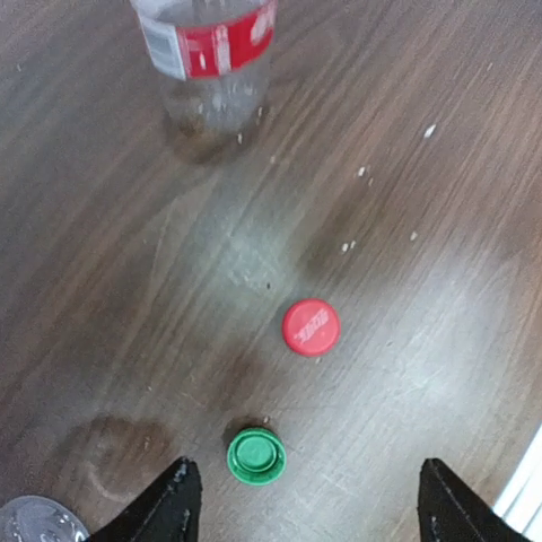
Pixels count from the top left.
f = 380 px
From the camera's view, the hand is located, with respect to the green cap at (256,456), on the right.
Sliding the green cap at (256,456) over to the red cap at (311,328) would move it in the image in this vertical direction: up.
